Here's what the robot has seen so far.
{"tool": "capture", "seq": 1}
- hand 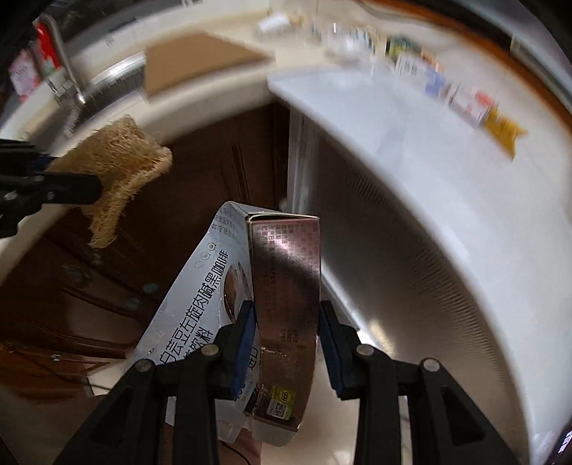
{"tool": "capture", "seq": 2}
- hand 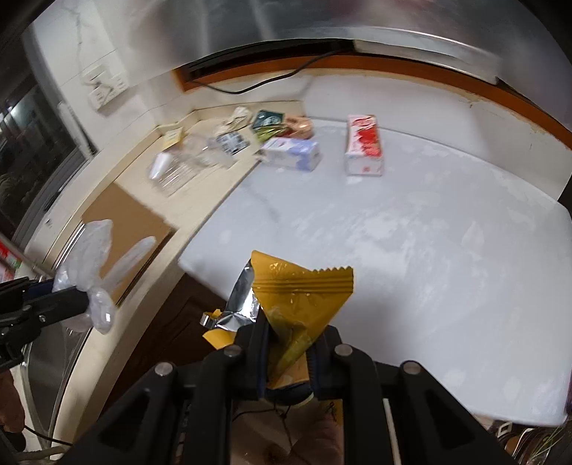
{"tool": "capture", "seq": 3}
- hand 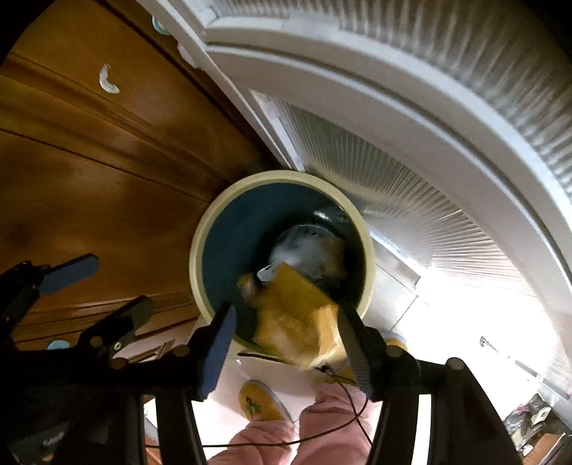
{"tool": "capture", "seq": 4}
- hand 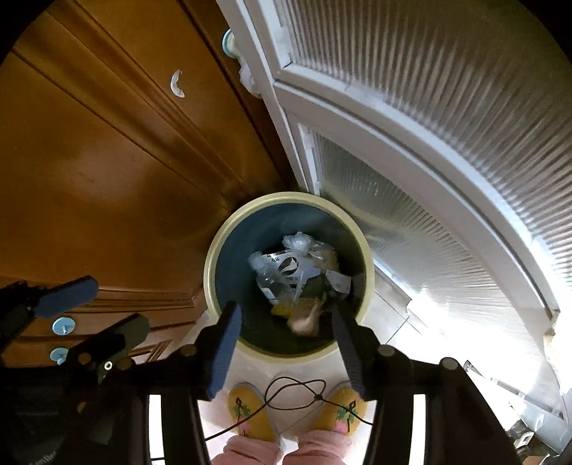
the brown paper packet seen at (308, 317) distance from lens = 37.7cm
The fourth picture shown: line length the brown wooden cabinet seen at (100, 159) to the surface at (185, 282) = 26.8cm
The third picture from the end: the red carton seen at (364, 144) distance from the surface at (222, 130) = 34.2cm
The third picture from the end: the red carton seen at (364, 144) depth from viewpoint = 29.2cm
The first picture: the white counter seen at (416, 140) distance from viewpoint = 16.2cm
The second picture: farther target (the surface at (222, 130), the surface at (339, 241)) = the surface at (222, 130)
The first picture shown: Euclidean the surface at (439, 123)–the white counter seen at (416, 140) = 7.5cm
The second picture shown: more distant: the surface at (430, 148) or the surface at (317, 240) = the surface at (430, 148)
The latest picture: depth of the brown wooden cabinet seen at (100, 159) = 13.0cm
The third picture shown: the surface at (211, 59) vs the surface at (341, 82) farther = the surface at (211, 59)
